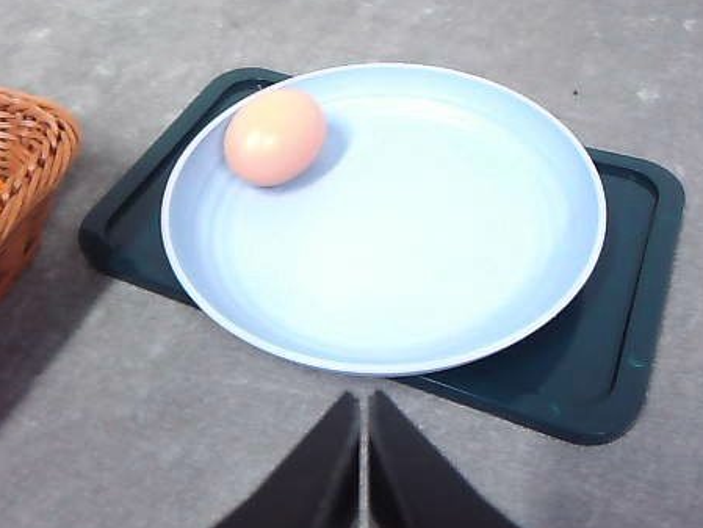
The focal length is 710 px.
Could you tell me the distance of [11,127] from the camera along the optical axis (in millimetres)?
330

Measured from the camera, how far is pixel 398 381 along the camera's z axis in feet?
0.97

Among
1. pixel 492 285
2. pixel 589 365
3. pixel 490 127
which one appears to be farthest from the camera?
pixel 490 127

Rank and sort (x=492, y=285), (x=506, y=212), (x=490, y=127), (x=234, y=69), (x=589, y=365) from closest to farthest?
(x=589, y=365), (x=492, y=285), (x=506, y=212), (x=490, y=127), (x=234, y=69)

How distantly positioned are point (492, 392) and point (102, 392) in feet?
0.53

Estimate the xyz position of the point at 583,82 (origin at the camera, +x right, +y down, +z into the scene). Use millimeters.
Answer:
(139, -109, 421)

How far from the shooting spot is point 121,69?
0.45 meters

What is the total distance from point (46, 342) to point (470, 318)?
185mm

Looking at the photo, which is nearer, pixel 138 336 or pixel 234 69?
pixel 138 336

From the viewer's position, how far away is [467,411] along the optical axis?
0.941 feet

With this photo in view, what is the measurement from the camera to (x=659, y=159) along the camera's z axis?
376 mm

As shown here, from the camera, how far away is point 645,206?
347 millimetres

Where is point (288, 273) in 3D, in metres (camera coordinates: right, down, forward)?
(-0.029, 0.004, 0.324)

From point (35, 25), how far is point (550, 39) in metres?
0.34

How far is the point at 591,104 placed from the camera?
1.337 ft

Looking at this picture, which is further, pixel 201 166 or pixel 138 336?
pixel 201 166

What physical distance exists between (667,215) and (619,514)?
5.89 inches

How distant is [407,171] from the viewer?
36.2 cm

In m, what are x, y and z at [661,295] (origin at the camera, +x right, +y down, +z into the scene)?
(0.136, 0.014, 0.310)

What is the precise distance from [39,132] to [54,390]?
0.374 feet

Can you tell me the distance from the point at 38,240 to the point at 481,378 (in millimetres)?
213

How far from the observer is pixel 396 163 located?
1.203 ft

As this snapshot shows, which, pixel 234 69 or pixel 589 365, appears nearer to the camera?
pixel 589 365
